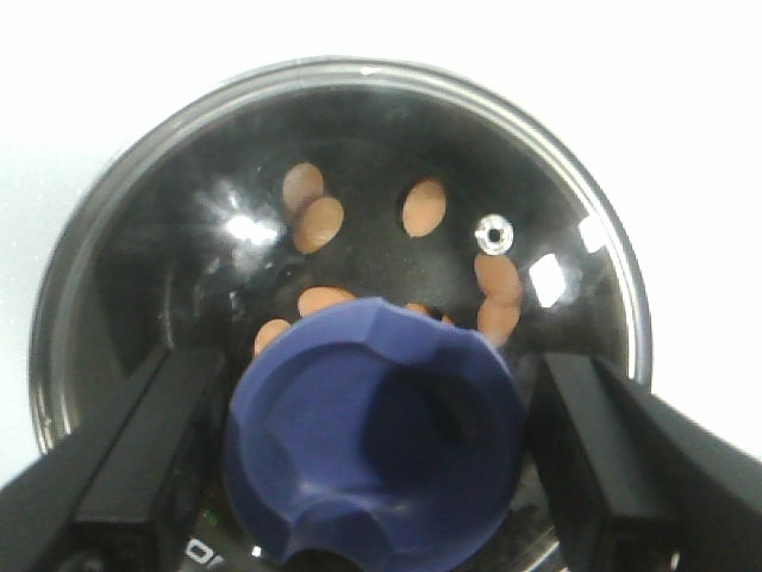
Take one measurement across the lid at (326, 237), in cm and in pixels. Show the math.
Actual span ≈ 15.3 cm
Endpoints: (49, 268), (610, 207)
Span in pixels = sqrt((610 - 49)^2 + (268 - 207)^2) = 564 px
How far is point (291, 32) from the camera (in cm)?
23.7
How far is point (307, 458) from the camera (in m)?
0.11
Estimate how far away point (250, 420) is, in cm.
10.6
